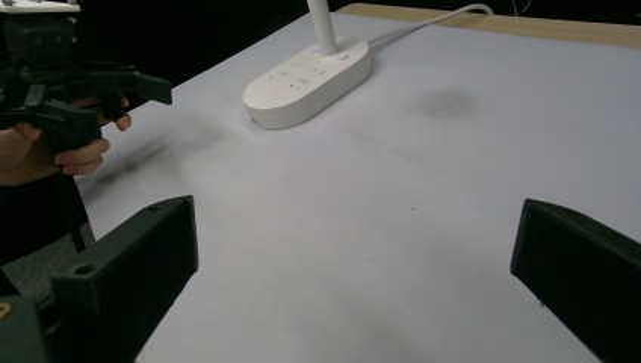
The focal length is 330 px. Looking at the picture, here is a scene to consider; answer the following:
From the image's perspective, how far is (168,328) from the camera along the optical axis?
234 millimetres

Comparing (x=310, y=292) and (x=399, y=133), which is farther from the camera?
(x=399, y=133)

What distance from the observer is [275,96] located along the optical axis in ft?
1.243

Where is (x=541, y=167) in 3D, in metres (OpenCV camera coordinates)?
(0.169, -0.011, 0.248)

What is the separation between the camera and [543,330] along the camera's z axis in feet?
0.571

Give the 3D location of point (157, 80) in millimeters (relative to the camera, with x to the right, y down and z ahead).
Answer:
(-168, -104, 340)

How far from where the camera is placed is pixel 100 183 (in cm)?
40.6

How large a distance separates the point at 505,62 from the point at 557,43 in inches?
2.46

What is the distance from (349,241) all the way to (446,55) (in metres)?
0.288

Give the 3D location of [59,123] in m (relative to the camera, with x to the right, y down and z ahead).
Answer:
(-0.207, -0.046, 0.259)

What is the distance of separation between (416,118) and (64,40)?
1.128 feet

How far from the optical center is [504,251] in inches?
8.27

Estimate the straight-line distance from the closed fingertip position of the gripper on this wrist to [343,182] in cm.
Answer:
18.2

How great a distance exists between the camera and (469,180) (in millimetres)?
258

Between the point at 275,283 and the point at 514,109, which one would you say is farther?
the point at 514,109

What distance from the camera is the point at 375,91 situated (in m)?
0.387

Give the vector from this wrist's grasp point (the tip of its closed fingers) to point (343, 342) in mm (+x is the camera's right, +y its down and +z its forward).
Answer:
(6, 91, 85)

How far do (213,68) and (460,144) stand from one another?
0.459 metres

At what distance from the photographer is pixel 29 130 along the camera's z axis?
10.88 inches

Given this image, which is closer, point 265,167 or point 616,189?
point 616,189

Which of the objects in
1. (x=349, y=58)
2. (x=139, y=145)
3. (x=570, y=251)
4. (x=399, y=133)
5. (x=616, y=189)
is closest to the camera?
(x=570, y=251)

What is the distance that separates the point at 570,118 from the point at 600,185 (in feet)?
0.253

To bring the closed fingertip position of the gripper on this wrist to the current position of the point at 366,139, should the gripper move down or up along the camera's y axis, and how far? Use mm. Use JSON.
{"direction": "up", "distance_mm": 48}

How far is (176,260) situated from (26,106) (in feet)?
0.910

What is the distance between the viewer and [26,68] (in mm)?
286

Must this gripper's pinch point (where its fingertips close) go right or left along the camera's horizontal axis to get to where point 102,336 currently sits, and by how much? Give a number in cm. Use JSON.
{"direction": "left", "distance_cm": 4.8}

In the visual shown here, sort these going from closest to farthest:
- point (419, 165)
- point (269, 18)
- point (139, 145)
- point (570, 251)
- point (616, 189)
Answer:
1. point (570, 251)
2. point (616, 189)
3. point (419, 165)
4. point (139, 145)
5. point (269, 18)
